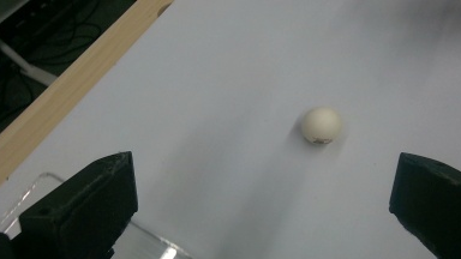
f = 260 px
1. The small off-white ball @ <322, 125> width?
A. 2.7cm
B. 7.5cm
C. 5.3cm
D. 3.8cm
D.
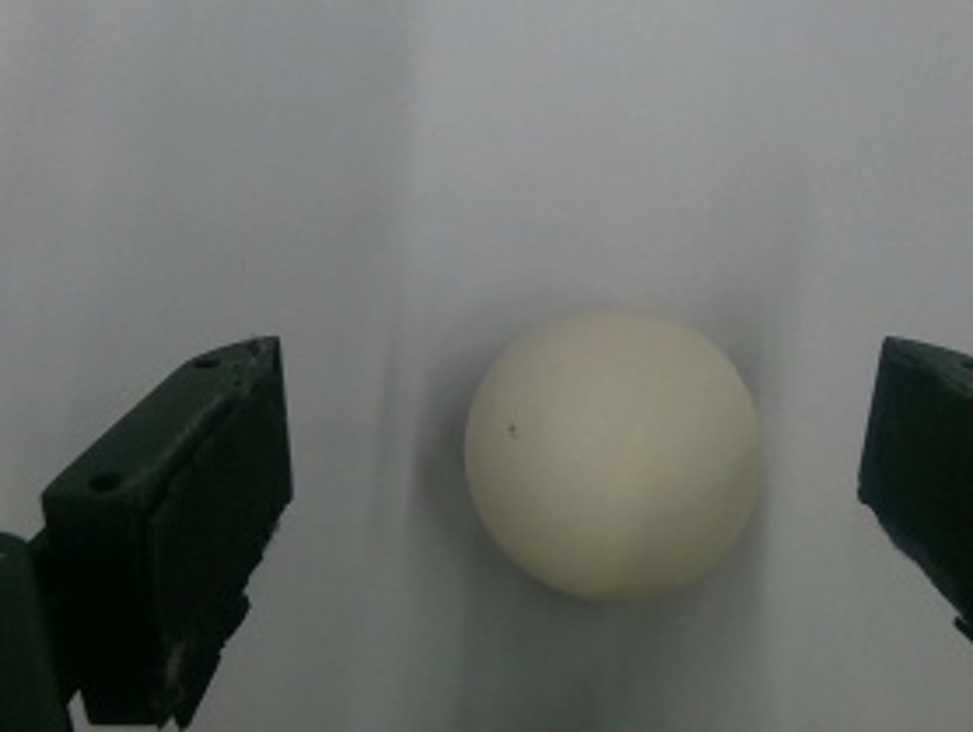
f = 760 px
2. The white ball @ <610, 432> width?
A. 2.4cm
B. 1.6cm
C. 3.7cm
C.
